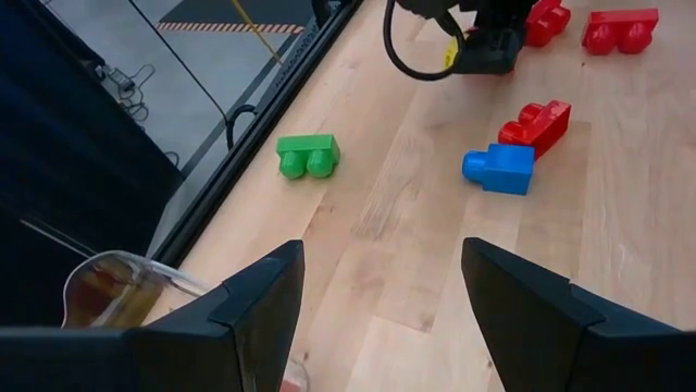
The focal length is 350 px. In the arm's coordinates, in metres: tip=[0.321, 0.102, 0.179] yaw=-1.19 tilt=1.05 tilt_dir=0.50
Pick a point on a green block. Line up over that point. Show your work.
Green block: pixel (308, 155)
Going straight down, the gripper lands at: (419, 389)
Error right in the picture ≈ -0.090 m
Error up in the picture ≈ 0.222 m
Picture right, in the arm's axes = (cos(yaw), sin(yaw)) = (cos(-1.19), sin(-1.19)) = (0.372, -0.928)
Picture up, in the arm's axes = (-sin(yaw), cos(yaw)) = (0.928, 0.372)
Move = error right × picture right + error up × picture up = -0.090 × (0.372, -0.928) + 0.222 × (0.928, 0.372) = (0.173, 0.166) m
Goal = tip + move = (0.321, 0.102) + (0.173, 0.166) = (0.494, 0.268) m
Distance to move = √(0.173² + 0.166²) = 0.240 m
Lined up before the move (within 0.02 m)? 0.240 ≥ 0.02, so no
